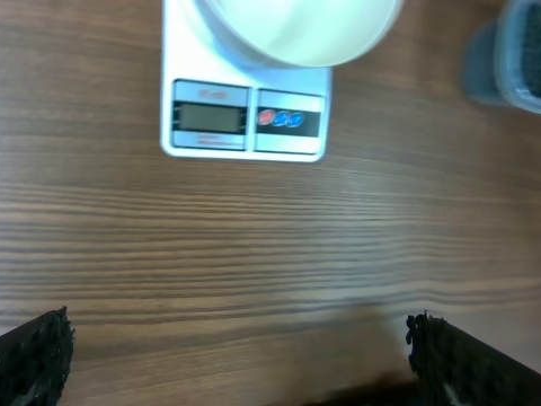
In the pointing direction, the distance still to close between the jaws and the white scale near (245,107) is 0.251 meters.
